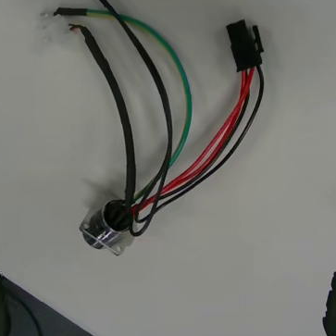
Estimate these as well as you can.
The camera sees the small black plug at [245, 46] at a depth of 18cm.
The round metal socket at [106, 233] and the small black plug at [245, 46] sit about 14cm from each other.
